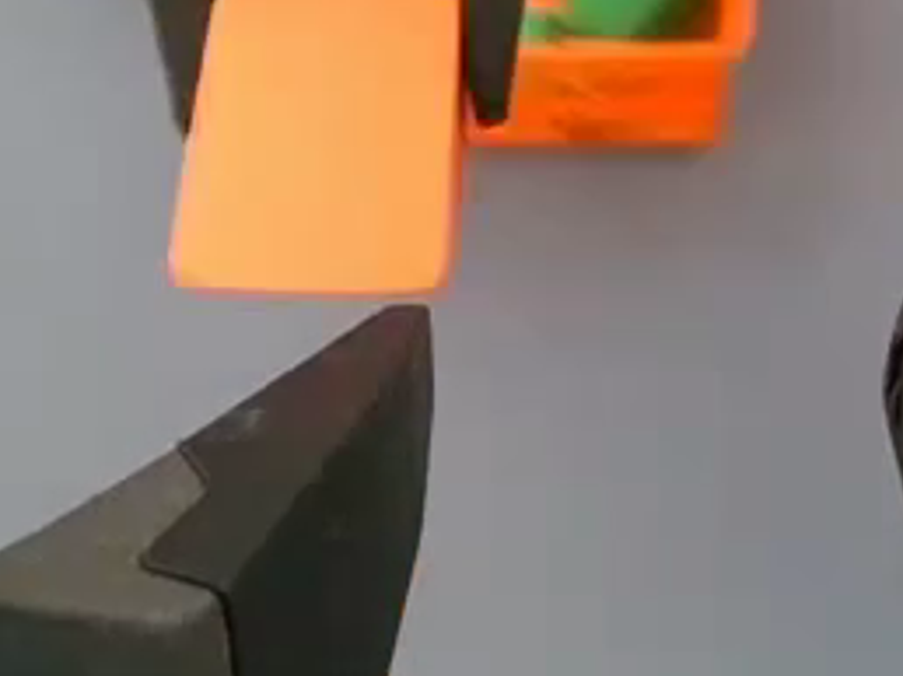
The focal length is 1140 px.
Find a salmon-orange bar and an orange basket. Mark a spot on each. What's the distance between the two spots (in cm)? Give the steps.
Salmon-orange bar: pixel (323, 131), depth ≈ 12.8 cm
Orange basket: pixel (610, 92), depth ≈ 33.6 cm
Gap across the image ≈ 4.6 cm
Depth gap = 33.6 - 12.8 = 20.8 cm
Total distance = √(gap across the image² + depth gap²) = √(4.6² + 20.8²) = 21.3 cm
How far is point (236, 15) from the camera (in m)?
0.132
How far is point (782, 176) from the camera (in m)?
0.349
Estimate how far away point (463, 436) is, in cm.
31.3
